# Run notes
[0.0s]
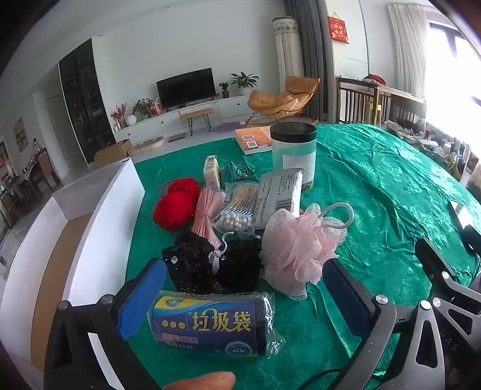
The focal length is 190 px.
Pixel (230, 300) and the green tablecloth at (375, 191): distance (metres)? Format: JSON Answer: {"result_m": 0.333}
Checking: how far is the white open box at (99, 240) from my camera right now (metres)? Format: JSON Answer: {"result_m": 0.186}
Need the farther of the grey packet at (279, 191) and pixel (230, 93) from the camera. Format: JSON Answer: {"result": "pixel (230, 93)"}
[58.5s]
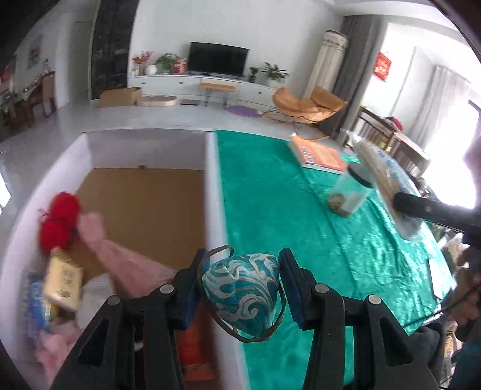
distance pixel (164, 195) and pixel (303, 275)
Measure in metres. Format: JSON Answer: {"result_m": 0.311}
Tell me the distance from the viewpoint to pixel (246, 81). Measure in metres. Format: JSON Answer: {"result_m": 2.313}
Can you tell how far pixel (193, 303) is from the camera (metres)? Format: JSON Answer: {"result_m": 0.079}
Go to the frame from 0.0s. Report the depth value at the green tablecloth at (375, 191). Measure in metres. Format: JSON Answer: {"result_m": 0.296}
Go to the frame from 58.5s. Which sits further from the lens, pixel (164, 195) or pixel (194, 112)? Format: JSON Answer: {"result": "pixel (194, 112)"}
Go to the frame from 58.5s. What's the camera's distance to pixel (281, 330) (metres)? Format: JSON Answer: {"result_m": 0.215}
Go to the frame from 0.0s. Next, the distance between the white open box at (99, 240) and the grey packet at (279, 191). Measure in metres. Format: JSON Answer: {"result_m": 0.264}
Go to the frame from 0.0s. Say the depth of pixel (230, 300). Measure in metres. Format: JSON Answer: {"result_m": 0.133}
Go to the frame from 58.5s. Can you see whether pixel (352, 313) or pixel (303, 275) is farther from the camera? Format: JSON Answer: {"result": "pixel (303, 275)"}
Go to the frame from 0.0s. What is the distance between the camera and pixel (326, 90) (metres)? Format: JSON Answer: {"result_m": 1.999}
